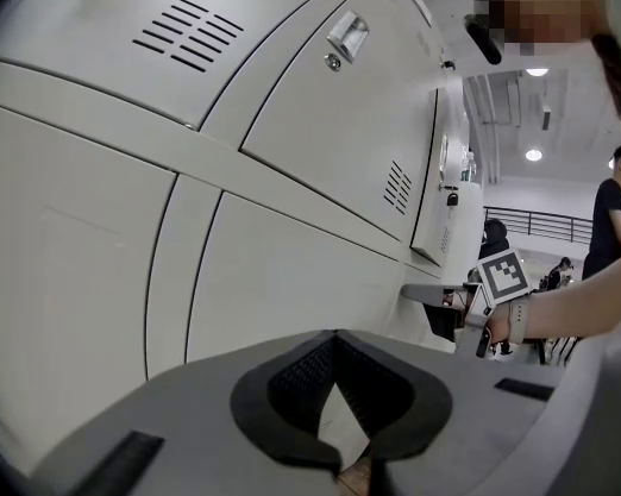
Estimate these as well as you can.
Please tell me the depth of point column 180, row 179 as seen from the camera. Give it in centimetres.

Its depth is about 10.2 centimetres.

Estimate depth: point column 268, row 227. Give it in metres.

That's 0.144 metres.

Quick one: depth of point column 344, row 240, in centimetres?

Approximately 19.4 centimetres.

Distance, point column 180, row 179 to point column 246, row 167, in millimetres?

roughly 47 millimetres

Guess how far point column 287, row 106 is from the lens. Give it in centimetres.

It's about 12.8 centimetres away.

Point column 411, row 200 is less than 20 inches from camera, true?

Yes

